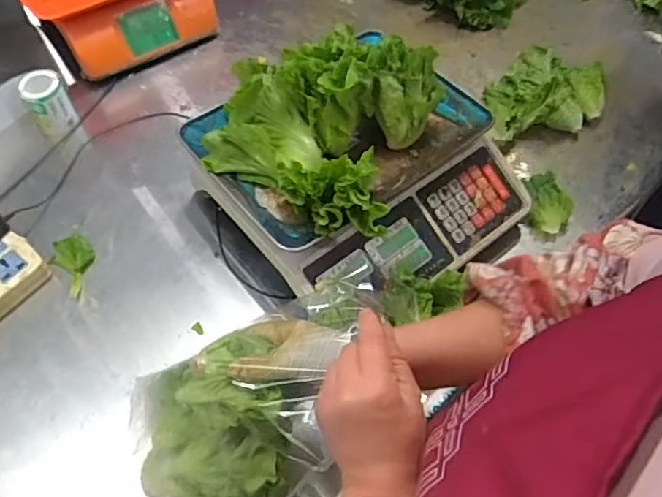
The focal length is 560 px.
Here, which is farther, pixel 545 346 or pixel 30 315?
pixel 30 315

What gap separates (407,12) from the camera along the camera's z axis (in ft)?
3.19

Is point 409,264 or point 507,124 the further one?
point 507,124

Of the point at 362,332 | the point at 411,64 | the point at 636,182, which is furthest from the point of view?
the point at 636,182

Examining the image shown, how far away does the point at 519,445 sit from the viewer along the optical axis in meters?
0.27

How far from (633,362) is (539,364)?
0.06 m

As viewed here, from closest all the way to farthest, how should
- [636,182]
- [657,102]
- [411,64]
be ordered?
[411,64] < [636,182] < [657,102]

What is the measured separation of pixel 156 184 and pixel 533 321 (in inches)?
21.48

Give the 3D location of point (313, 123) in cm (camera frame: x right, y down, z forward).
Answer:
(-2.0, -13.7, 61.1)

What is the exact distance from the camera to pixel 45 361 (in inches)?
24.56

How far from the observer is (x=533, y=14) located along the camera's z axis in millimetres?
961

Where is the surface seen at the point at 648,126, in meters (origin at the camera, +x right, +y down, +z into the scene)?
(0.463, -0.179, 0.817)

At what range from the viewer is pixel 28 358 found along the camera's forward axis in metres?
0.62

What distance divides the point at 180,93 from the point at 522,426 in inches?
30.95

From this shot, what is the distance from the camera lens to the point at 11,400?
1.959 ft

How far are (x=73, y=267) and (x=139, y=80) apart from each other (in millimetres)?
345

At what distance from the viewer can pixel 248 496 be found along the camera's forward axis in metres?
0.47

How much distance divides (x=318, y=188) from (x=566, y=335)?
30.3 cm

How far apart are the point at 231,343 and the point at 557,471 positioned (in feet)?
0.98

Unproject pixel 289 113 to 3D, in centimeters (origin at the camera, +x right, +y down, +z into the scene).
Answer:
(-4.6, -15.0, 62.3)

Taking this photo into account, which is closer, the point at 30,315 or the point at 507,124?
the point at 30,315

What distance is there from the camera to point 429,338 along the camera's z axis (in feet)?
1.50

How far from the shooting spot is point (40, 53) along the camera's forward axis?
1.07 m
